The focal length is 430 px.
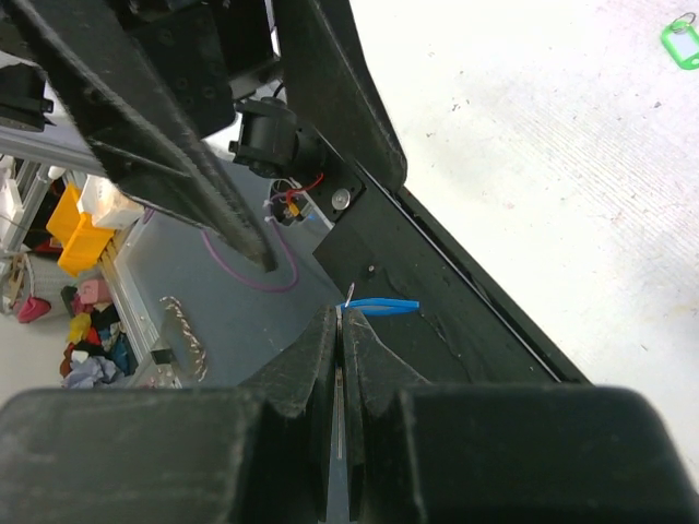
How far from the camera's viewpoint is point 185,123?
0.125 m

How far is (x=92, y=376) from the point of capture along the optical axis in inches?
89.68

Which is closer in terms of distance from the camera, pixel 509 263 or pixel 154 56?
pixel 154 56

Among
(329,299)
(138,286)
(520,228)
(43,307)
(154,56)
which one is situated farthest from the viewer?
(43,307)

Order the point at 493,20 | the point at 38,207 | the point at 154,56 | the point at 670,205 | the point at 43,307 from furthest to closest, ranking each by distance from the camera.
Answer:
the point at 43,307 → the point at 38,207 → the point at 493,20 → the point at 670,205 → the point at 154,56

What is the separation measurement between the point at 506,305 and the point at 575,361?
0.085 meters

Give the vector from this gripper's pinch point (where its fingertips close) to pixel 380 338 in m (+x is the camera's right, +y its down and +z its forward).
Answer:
(0.045, 0.080, 0.394)

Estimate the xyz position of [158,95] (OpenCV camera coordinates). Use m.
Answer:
(-0.054, -0.047, 0.122)

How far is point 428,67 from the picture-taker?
53.5 cm

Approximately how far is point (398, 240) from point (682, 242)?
0.937 ft

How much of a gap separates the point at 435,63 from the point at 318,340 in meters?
0.512

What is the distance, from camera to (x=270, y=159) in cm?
50.8

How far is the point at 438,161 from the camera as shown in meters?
0.518

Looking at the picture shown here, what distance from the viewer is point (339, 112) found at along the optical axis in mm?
162

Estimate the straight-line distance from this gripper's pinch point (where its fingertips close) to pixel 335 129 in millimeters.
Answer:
73

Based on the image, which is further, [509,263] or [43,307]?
[43,307]

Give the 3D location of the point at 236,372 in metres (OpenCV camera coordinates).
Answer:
(-0.178, 0.180, 0.690)

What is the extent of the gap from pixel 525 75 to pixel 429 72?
119 mm

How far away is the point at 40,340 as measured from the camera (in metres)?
2.485

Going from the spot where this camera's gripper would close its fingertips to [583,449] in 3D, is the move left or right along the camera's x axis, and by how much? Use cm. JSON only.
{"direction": "right", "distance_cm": 2.0}

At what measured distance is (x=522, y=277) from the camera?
451mm

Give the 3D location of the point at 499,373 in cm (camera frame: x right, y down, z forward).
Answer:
(16.2, 12.1, 45.6)

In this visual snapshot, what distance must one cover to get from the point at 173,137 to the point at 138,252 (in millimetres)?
859

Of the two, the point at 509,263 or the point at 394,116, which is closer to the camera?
the point at 509,263

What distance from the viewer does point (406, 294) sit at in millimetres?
528

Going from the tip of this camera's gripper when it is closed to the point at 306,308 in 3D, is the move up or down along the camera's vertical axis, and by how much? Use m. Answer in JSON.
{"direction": "down", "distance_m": 0.050}

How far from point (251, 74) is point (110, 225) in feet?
2.742
